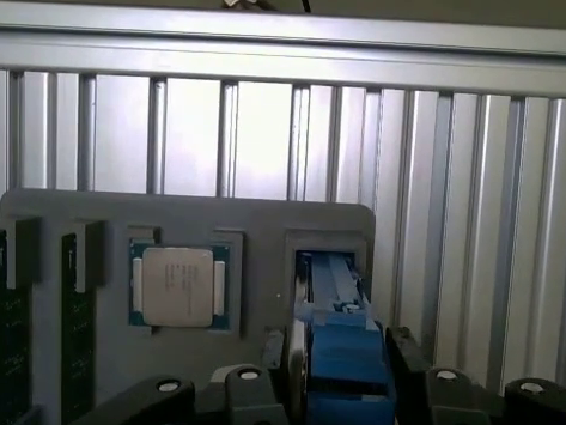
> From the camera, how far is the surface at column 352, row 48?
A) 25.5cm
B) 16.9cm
A
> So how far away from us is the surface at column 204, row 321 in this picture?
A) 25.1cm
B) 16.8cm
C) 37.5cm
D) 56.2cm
A
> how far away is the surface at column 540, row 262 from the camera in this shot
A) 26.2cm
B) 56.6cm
A
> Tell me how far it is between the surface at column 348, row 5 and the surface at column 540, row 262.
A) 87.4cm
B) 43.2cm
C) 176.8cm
A
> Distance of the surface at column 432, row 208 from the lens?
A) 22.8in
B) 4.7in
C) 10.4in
C
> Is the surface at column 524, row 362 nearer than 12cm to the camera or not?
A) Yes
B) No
B
